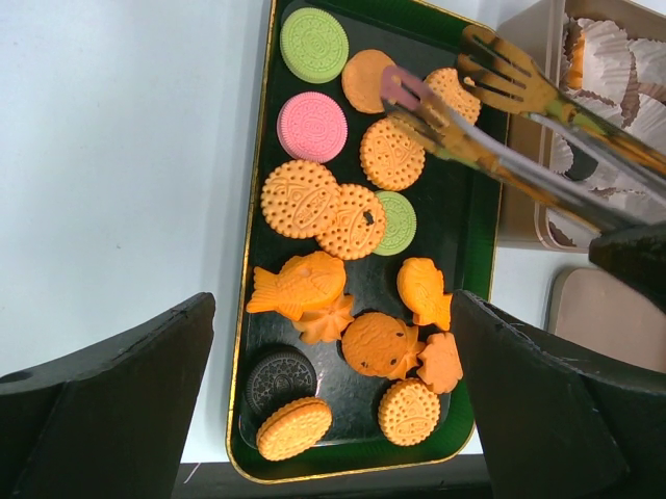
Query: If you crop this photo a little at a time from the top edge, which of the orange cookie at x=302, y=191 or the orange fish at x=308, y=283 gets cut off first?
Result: The orange cookie
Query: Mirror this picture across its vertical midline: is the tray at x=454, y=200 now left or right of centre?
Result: Left
